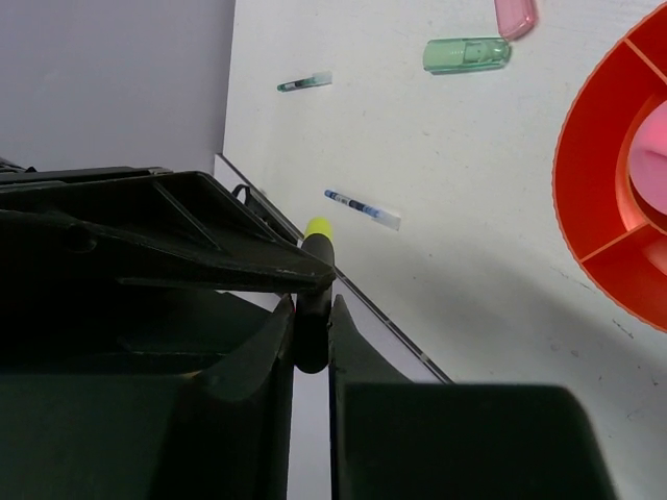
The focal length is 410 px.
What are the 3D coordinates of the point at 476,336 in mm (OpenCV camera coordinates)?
(133, 75, 380)

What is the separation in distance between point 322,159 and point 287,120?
0.390ft

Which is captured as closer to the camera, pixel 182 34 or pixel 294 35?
pixel 294 35

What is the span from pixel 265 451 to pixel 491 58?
1.170ft

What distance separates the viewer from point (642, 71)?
0.638ft

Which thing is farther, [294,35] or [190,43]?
[190,43]

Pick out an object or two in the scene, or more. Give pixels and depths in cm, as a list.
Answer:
- green-black marker [304, 81]: 57.4 cm
- thin pen [362, 208]: 49.7 cm
- pale green marker [466, 53]: 34.3 cm
- pink marker [515, 16]: 30.5 cm

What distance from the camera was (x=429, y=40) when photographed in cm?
38.7

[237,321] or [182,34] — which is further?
[182,34]

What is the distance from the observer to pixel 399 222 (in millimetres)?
449

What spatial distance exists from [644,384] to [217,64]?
0.85 meters

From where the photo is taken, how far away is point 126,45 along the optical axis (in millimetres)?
728

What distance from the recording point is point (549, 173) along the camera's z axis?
307 millimetres

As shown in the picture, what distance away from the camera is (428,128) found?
399 mm

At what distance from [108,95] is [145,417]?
0.88m

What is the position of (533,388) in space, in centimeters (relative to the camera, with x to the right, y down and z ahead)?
(1.6, 1.1, 3.3)

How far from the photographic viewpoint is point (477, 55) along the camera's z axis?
0.34 m

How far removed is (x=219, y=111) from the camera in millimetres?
873
